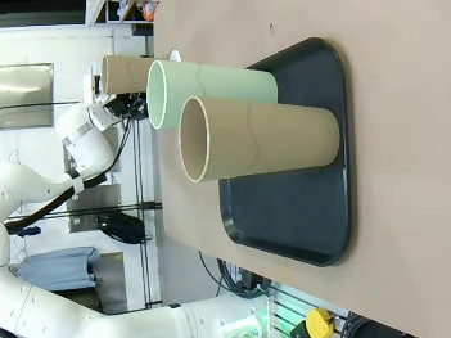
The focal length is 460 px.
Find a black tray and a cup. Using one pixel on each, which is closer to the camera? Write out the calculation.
Black tray: pixel (292, 213), depth ~ 60.2 cm
Cup: pixel (229, 136), depth ~ 42.4 cm
Depths: 42.4 < 60.2
Closer to the camera: cup
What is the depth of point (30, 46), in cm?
377.4
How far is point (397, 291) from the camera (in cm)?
44.0
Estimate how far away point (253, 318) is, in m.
1.00
